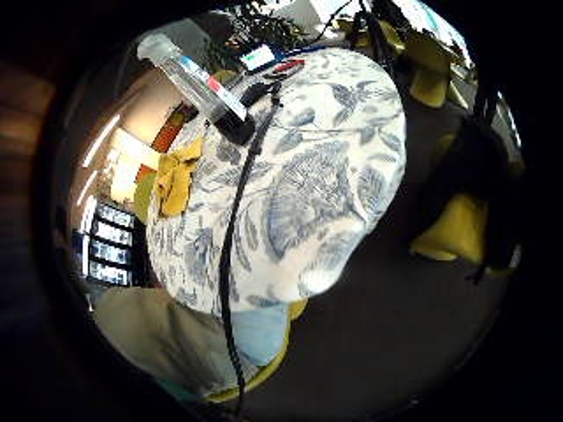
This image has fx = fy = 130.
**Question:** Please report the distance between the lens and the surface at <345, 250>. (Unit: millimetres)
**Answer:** 94

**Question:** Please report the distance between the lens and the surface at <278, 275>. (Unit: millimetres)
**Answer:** 106

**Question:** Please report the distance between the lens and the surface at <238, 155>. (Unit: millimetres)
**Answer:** 184

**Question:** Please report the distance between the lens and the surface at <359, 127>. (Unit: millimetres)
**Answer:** 115

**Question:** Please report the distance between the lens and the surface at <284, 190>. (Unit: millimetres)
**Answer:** 130

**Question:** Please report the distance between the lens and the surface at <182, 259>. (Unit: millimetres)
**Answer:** 174

